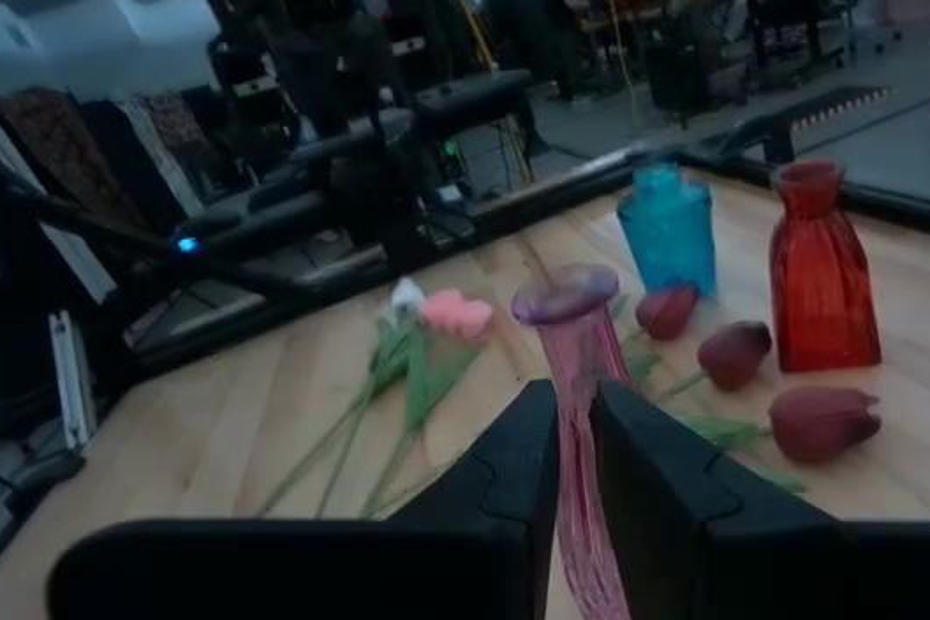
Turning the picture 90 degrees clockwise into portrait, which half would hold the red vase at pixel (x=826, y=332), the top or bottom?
bottom
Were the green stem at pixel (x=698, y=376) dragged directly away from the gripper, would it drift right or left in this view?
right
